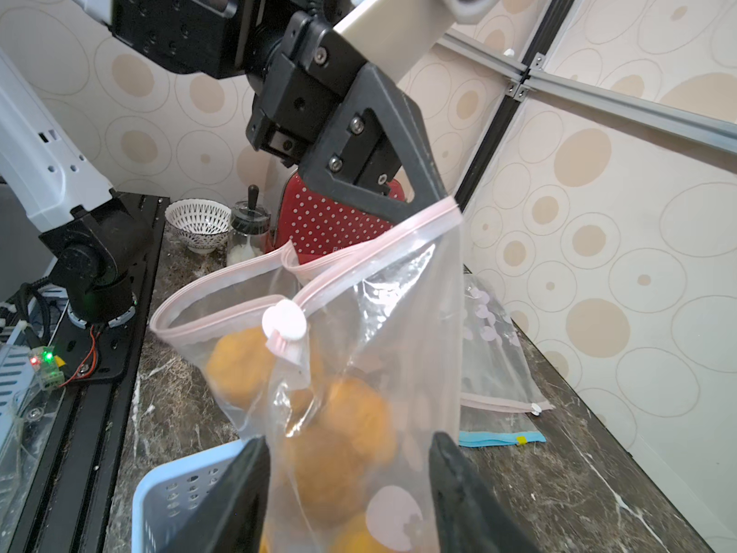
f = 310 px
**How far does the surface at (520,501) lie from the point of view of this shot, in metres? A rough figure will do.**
0.40

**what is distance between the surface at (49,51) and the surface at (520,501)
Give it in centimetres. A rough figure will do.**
89

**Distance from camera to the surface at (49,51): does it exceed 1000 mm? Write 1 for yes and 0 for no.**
0

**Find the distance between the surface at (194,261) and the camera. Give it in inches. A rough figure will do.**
20

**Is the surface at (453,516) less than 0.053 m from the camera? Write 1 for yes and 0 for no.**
0

